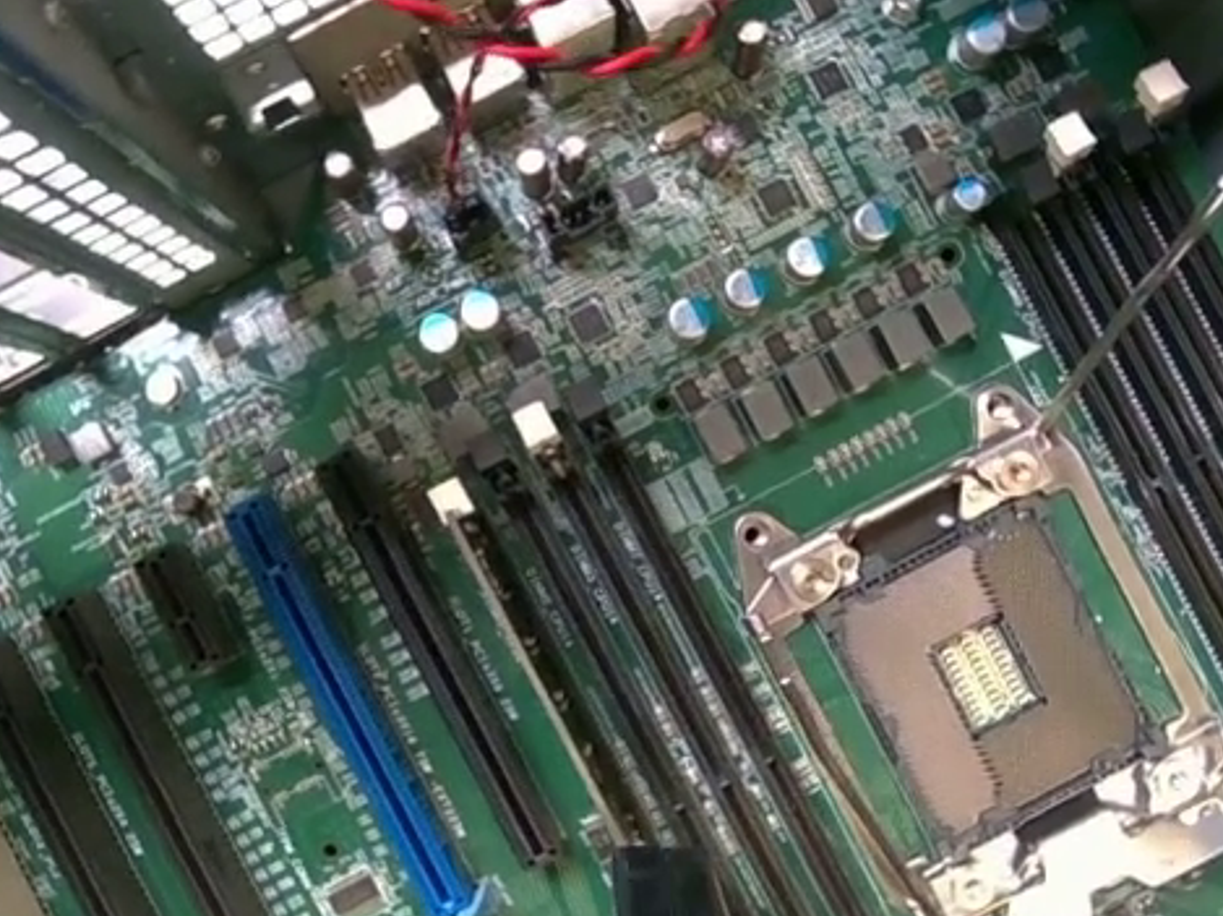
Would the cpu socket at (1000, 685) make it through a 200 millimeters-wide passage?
Yep

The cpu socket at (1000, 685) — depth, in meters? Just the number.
0.210

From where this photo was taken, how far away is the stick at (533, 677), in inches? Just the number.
8.1

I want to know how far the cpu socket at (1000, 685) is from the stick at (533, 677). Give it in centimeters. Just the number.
9.5

